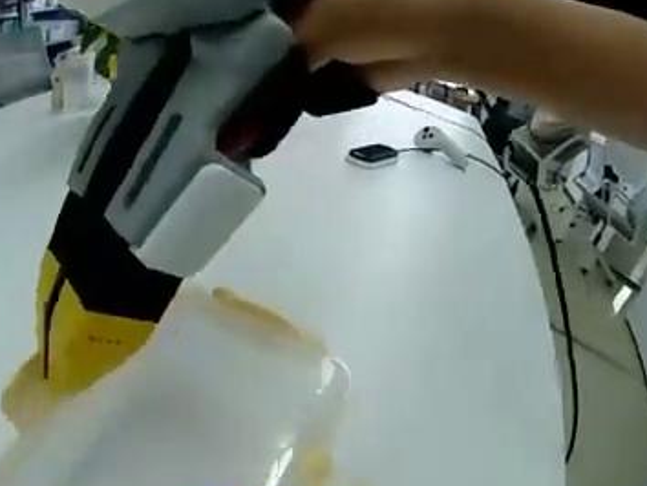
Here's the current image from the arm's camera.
Measured from the camera, the farther of the yellow latch @ 318,464 and the surface at 192,148 is the yellow latch @ 318,464.
The vector from the yellow latch @ 318,464 to the surface at 8,441 has a length of 192 mm.
Subtracting the depth of the surface at 169,141 from that of the surface at 445,284 gives 300 mm.
The depth of the surface at 8,441 minus the depth of the surface at 178,147 comes out to 63 mm.
The z-distance from the camera to the surface at 351,408 is 238 mm.
